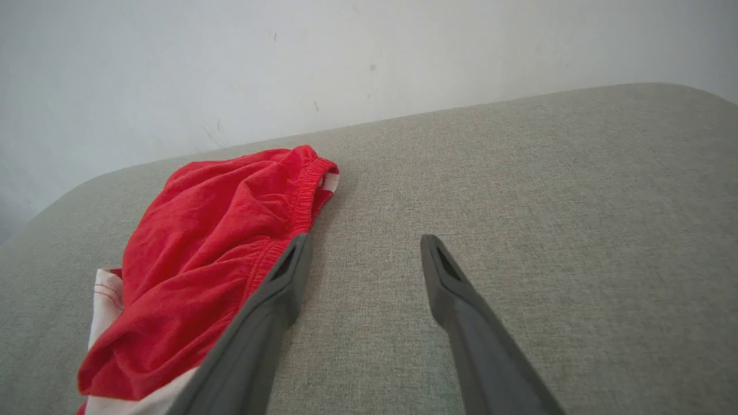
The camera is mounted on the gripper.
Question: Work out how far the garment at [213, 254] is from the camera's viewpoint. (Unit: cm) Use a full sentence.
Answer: The garment at [213, 254] is at a depth of 17.9 cm.

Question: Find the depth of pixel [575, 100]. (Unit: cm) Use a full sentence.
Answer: Pixel [575, 100] lies at roughly 34.9 cm from the camera.

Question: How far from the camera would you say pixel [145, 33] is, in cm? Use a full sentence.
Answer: In this image, the depth of pixel [145, 33] is roughly 49.4 cm.

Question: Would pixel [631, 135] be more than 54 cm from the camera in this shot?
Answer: No.

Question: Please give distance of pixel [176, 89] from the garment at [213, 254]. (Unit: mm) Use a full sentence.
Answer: The direct distance between pixel [176, 89] and the garment at [213, 254] works out to 550 mm.

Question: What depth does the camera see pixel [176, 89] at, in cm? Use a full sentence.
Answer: Pixel [176, 89] appears at a camera distance of 56.4 cm.

